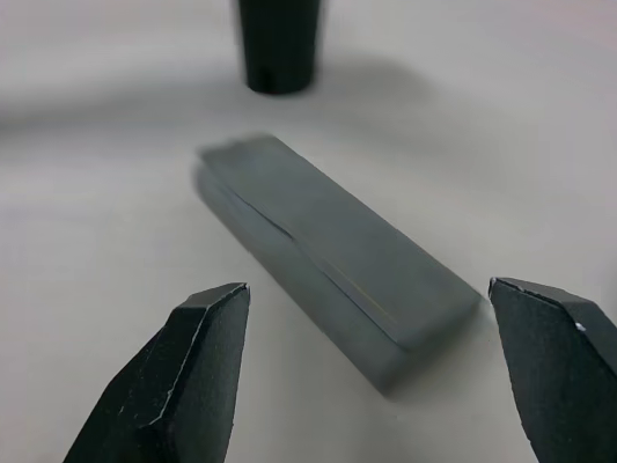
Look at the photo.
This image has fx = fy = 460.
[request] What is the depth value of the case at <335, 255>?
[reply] 18.0 centimeters
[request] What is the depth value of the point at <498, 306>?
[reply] 10.0 centimeters
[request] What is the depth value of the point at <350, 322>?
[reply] 16.5 centimeters
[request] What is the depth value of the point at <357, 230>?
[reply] 19.1 centimeters
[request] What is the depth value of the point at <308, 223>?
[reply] 19.4 centimeters
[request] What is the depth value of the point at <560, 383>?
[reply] 7.3 centimeters
